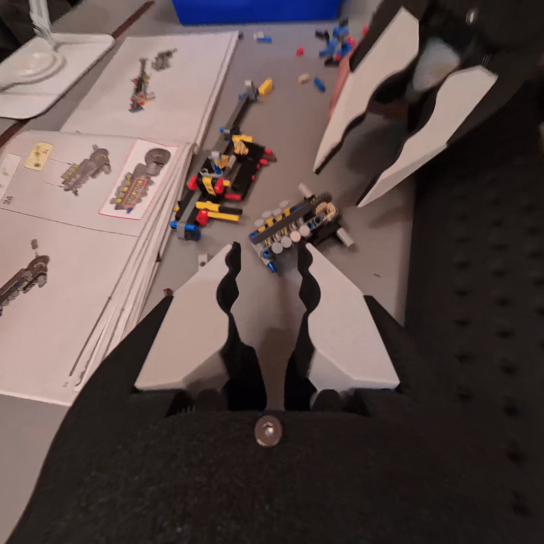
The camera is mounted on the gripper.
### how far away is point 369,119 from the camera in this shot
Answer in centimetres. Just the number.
26

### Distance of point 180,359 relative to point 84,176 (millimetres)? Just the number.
274

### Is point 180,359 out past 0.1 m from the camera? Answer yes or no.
no

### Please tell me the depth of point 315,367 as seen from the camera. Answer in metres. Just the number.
0.07

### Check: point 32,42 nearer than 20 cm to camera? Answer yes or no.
no

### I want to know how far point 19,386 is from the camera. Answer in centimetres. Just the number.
17

